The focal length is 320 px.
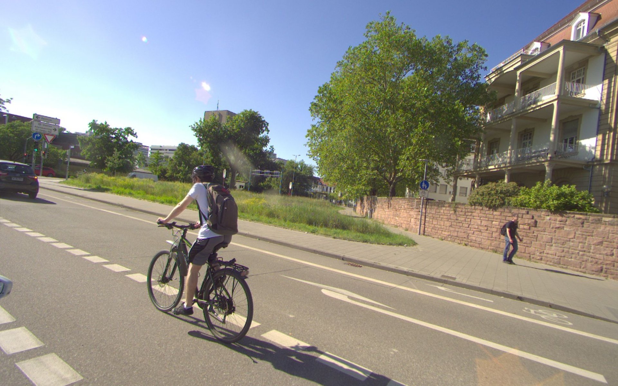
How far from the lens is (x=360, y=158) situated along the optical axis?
31258mm

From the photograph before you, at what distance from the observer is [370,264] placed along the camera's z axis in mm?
9229

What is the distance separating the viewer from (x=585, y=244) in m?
12.3

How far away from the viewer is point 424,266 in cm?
964

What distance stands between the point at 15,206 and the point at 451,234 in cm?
1985

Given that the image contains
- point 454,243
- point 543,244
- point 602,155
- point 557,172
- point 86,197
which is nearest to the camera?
point 543,244

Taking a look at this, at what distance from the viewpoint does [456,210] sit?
17.7 metres

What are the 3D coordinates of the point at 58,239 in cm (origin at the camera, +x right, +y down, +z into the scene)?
(-565, 81, 711)

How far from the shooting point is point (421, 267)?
31.0 feet

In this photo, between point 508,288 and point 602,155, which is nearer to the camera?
point 508,288

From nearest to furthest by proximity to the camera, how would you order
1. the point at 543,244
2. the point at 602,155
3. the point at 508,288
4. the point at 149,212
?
1. the point at 508,288
2. the point at 543,244
3. the point at 149,212
4. the point at 602,155

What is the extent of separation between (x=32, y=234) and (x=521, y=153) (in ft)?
117

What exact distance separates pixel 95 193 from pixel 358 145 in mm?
21986

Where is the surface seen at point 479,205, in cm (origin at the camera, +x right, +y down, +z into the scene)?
(867, 18, 1630)

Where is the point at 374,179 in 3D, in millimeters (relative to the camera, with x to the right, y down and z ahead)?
(8837, -2991, 43847)

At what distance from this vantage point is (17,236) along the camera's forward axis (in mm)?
6737

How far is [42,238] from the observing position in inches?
273

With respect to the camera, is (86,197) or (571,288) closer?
(571,288)

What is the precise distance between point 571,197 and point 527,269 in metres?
4.66

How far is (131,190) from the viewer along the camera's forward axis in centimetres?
2467

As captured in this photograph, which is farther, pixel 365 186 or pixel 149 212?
pixel 365 186

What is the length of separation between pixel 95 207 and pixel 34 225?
726 centimetres

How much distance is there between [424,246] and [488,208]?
4.19 m
